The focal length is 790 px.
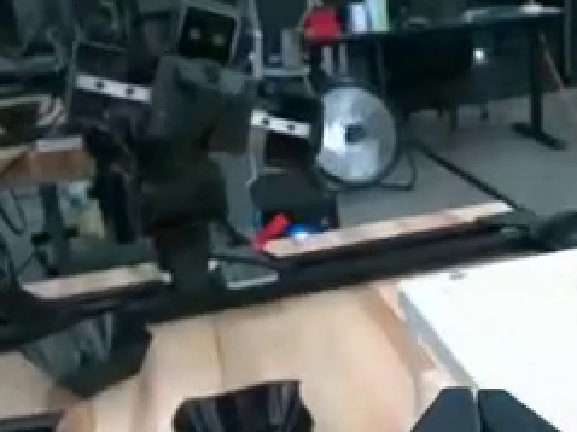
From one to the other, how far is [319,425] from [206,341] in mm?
195

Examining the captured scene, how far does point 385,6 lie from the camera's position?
159.56 inches

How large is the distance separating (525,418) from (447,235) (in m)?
0.79

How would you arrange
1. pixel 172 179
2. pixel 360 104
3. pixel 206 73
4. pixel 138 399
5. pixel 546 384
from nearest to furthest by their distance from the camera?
pixel 546 384 < pixel 206 73 < pixel 138 399 < pixel 172 179 < pixel 360 104

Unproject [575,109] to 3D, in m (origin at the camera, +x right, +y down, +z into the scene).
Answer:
(1.864, -0.694, 4.973)

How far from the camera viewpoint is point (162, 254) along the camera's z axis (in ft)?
2.57

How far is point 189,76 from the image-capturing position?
0.59 meters

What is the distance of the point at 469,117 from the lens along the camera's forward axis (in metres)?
5.06

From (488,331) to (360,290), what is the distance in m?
0.46

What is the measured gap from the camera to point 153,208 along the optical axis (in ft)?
2.48

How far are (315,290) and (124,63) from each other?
30.7cm

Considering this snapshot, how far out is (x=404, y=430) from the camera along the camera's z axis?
537 mm

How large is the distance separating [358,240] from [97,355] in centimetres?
35.0

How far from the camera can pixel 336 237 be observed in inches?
36.73

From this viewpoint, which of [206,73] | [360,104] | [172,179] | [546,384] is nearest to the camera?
[546,384]

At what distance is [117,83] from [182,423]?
0.795 feet

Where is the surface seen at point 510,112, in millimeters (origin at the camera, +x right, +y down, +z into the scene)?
(1441, -671, 5025)

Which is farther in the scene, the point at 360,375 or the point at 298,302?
the point at 298,302

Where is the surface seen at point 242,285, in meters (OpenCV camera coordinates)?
(-0.042, 0.070, 0.788)

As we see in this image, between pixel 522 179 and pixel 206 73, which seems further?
pixel 522 179

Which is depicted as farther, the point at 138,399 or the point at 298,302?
the point at 298,302

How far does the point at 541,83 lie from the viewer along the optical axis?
4848 millimetres

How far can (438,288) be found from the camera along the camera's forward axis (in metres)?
0.38
